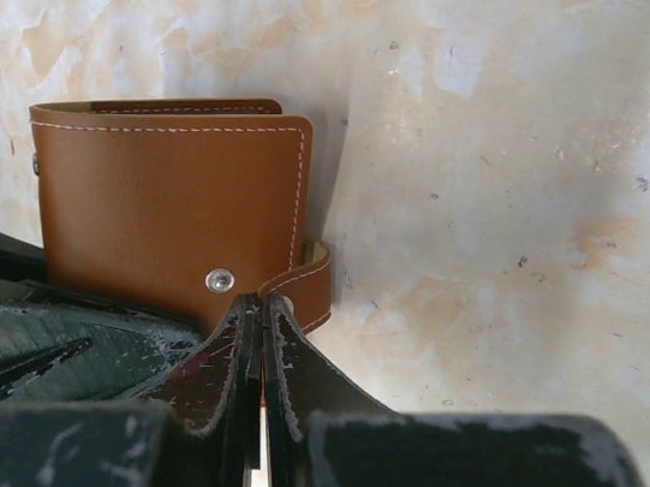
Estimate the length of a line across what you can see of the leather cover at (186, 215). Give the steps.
True span ≈ 7.8 cm
Edge pixels: (41, 219), (304, 213)
Span in the image = √((304 - 41)² + (219 - 213)²) = 263 px
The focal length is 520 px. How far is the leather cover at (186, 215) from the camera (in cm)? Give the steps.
Depth = focal length × true span / span in the image = 520 × 7.8 / 263 = 15.4 cm
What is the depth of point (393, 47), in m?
0.145
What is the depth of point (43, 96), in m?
0.271
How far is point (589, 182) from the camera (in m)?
0.120
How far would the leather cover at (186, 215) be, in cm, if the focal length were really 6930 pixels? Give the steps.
Depth = focal length × true span / span in the image = 6930 × 7.8 / 263 = 205.5 cm
